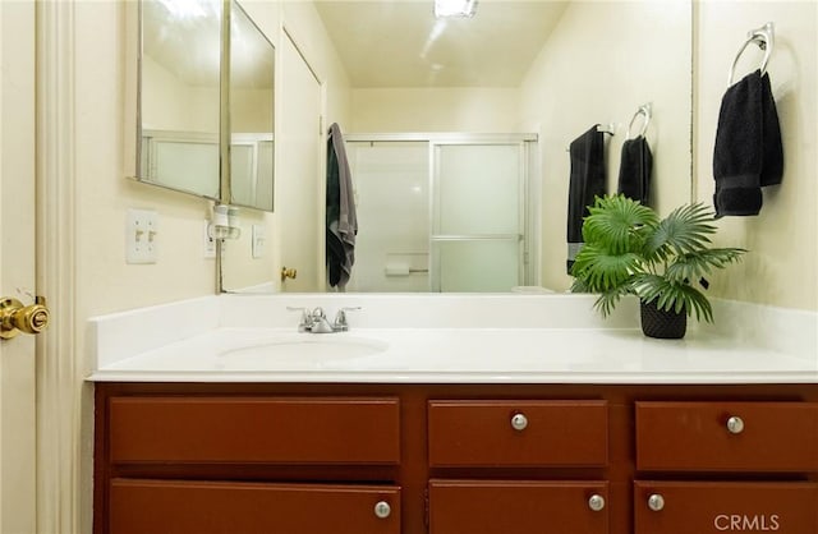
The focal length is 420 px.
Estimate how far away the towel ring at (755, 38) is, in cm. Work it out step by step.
Edges: (771, 22), (726, 87)
Real span: about 18.6 cm
Apparent span = sqrt((771 - 726)^2 + (87 - 22)^2) = 79 px
Distance from the camera = focal length * real span / apparent span = 420 * 18.6 / 79 = 98.9 cm
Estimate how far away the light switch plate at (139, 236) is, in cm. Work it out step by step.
Edges: (142, 209), (141, 264)
Real span: about 12.6 cm
Apparent span = sqrt((142 - 141)^2 + (264 - 209)^2) = 55 px
Distance from the camera = focal length * real span / apparent span = 420 * 12.6 / 55 = 96.2 cm
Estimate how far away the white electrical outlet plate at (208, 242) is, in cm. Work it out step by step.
Edges: (208, 221), (209, 259)
Real span: about 11.4 cm
Apparent span = sqrt((209 - 208)^2 + (259 - 221)^2) = 38 px
Distance from the camera = focal length * real span / apparent span = 420 * 11.4 / 38 = 126.0 cm
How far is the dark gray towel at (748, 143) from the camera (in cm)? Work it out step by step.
Edges: (745, 75), (750, 216)
Real span: about 32.3 cm
Apparent span = sqrt((750 - 745)^2 + (216 - 75)^2) = 141 px
Distance from the camera = focal length * real span / apparent span = 420 * 32.3 / 141 = 96.2 cm
